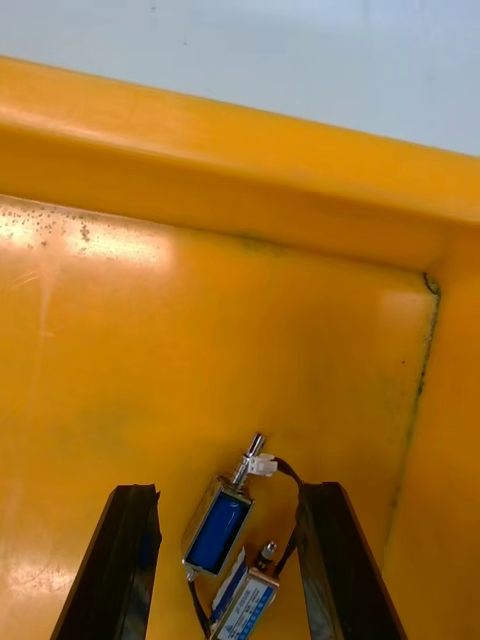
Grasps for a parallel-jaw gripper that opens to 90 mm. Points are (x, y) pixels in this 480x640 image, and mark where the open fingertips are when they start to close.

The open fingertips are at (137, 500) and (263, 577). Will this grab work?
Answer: No

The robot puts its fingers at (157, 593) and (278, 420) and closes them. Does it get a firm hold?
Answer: Yes

